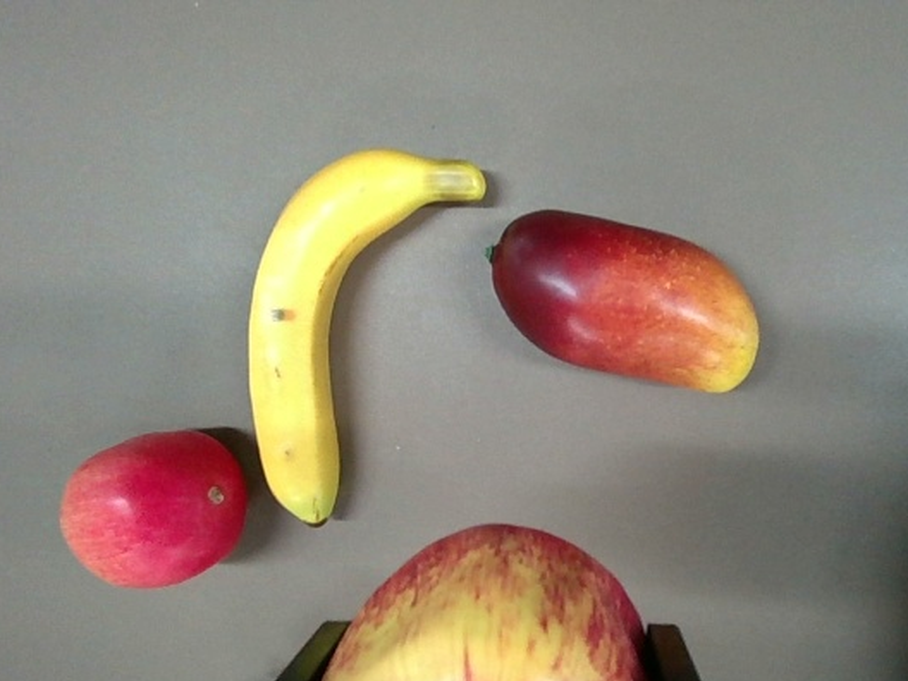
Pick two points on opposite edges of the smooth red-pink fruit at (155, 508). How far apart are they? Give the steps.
Real size ≈ 7.1 cm
Opposite edges: (126, 440), (186, 580)
Size in pixels = √((186 - 126)² + (580 - 440)²) = 152 px
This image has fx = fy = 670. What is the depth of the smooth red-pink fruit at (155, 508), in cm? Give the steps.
Depth = focal length · real size / size in pixels = 670 · 7.1 / 152 = 31.3 cm
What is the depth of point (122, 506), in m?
0.292
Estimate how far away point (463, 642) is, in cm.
11.4
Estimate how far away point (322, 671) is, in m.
0.134
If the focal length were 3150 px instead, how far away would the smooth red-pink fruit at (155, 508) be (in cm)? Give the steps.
Depth = focal length · real size / size in pixels = 3150 · 7.1 / 152 = 147.1 cm
